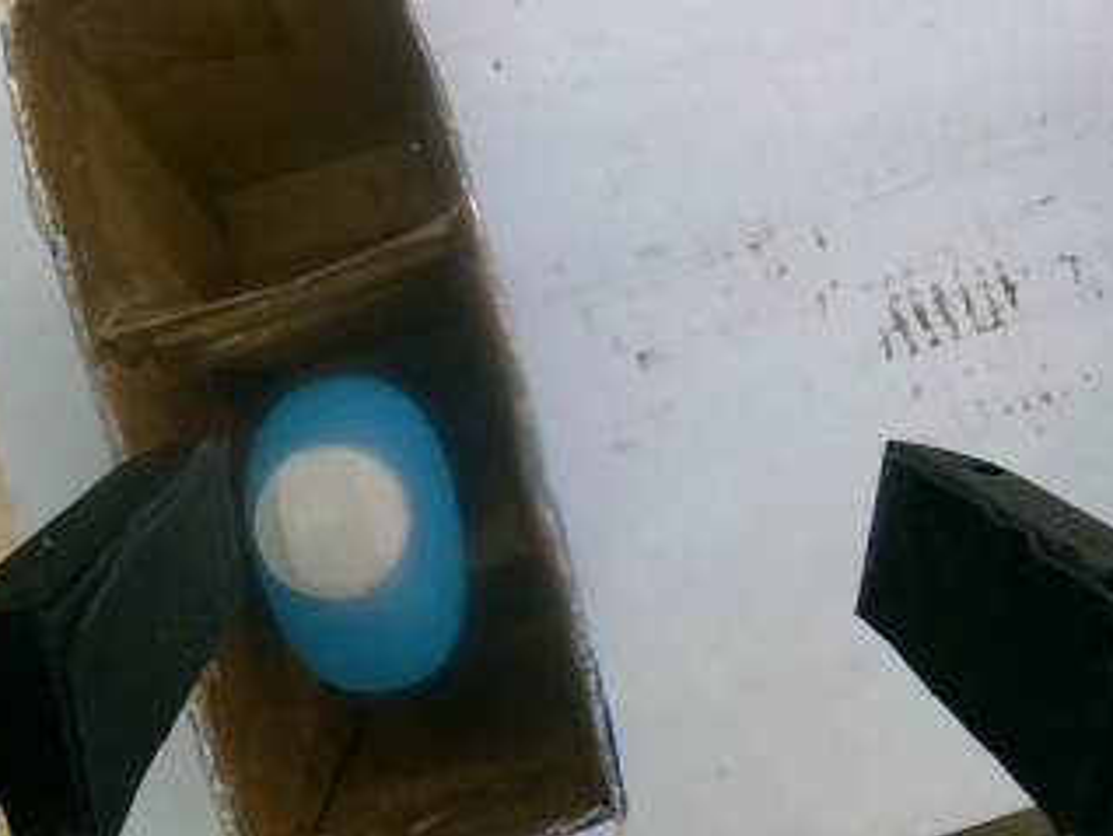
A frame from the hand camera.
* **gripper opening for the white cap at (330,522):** 3.3 cm
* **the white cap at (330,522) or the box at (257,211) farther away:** the box
